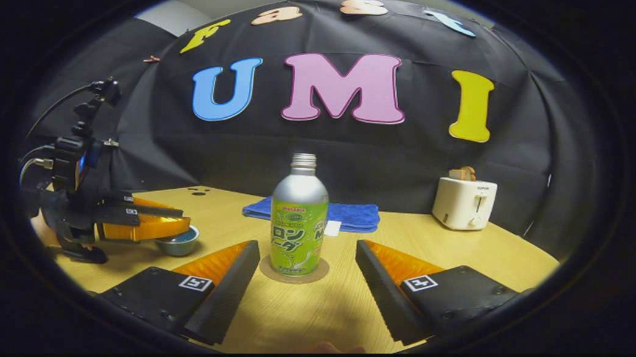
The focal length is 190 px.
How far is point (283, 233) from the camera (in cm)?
21.5
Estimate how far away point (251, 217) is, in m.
0.513
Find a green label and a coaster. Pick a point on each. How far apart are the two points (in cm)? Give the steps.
Green label: pixel (297, 218), depth ≈ 20.7 cm
Coaster: pixel (265, 266), depth ≈ 25.2 cm
Difference across the image ≈ 11.2 cm
Depth difference = 25.2 - 20.7 = 4.5 cm
Straight-line distance = sqrt(difference across the image^2 + depth difference^2) = sqrt(11.2^2 + 4.5^2) = 12.1 cm
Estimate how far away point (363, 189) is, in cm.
57.7
